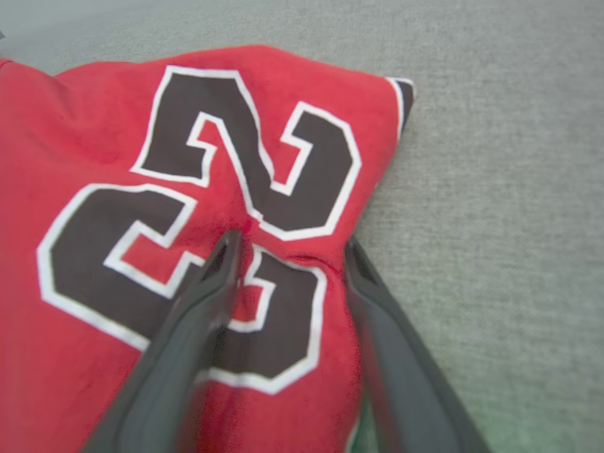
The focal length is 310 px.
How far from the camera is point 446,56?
0.14 meters

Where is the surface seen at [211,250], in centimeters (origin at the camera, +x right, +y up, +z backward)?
(-2.7, -0.7, -9.1)

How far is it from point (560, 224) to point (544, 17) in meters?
0.12

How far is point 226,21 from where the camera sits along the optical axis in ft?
0.66

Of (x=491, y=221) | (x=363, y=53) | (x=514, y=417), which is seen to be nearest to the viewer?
(x=514, y=417)

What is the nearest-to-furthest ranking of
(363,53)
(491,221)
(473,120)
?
(491,221), (473,120), (363,53)

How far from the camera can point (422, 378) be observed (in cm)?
6.2

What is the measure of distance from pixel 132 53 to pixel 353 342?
0.23 meters

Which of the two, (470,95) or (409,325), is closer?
(409,325)

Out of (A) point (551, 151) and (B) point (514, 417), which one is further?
(A) point (551, 151)

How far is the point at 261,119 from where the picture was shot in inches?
4.04

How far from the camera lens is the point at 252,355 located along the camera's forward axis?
7.7cm

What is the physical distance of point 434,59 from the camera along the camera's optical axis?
0.442 feet

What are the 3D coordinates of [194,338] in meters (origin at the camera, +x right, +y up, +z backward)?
(-0.024, -0.025, -0.069)

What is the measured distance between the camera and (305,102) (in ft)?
0.33

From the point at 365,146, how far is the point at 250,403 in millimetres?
78

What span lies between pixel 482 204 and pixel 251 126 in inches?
3.06

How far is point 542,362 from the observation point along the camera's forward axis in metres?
0.07

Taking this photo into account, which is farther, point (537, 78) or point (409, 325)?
point (537, 78)

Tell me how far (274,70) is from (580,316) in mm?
113

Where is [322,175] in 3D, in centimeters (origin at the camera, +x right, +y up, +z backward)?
(0.6, 1.6, -9.5)

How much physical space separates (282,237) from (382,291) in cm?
3.2

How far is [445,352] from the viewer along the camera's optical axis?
7.7cm
